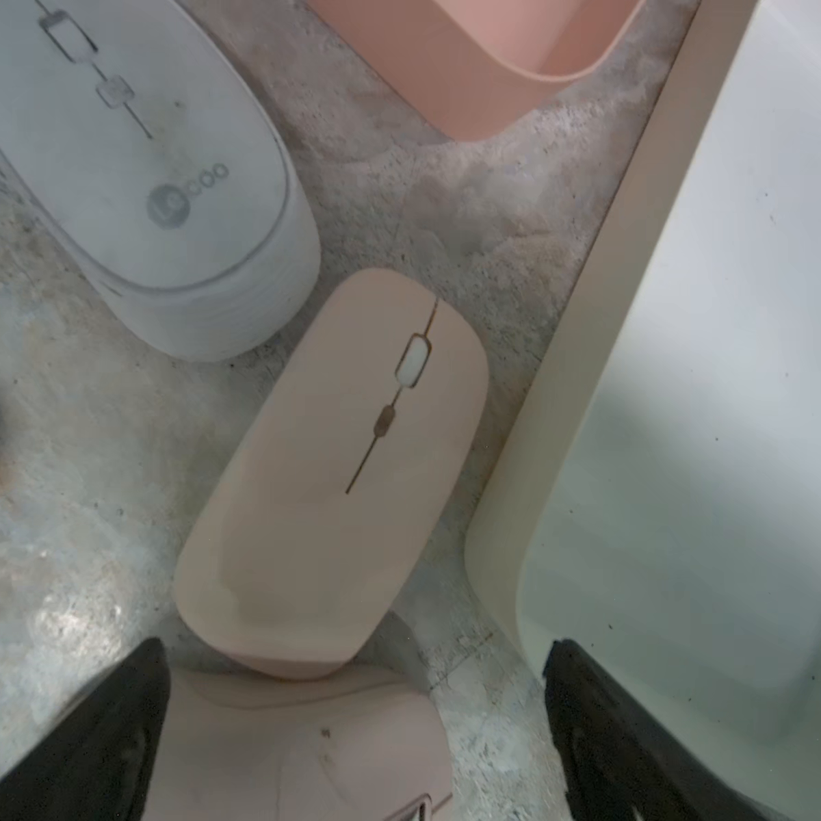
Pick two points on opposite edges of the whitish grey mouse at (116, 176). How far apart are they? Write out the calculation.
Actual size ≈ 5.5 cm
Edge pixels: (47, 227), (246, 84)
Size in the image = √((246 - 47)² + (227 - 84)²) = 245 px
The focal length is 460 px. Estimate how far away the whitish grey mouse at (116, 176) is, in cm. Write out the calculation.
Depth = focal length · actual size / size in the image = 460 · 5.5 / 245 = 10.3 cm
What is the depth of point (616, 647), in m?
0.17
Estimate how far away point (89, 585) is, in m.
0.12
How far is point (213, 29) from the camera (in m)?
0.13
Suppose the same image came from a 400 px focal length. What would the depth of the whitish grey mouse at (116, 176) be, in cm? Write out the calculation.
Depth = focal length · actual size / size in the image = 400 · 5.5 / 245 = 9.0 cm
